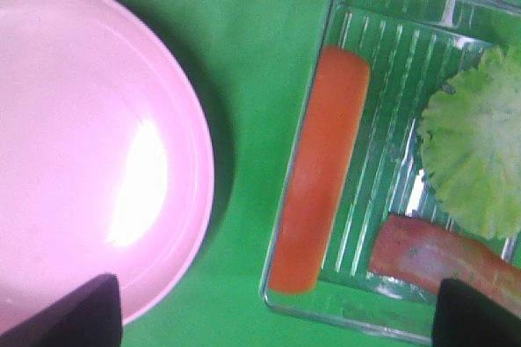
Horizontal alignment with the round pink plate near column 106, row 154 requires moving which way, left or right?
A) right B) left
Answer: B
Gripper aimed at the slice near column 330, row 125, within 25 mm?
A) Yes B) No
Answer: B
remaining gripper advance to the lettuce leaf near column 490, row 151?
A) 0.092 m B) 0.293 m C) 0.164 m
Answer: C
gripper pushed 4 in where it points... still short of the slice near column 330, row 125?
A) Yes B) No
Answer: B
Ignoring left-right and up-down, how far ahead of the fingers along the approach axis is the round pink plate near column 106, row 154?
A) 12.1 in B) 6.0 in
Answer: B
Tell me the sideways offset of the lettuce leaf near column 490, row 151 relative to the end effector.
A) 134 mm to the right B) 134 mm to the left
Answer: A
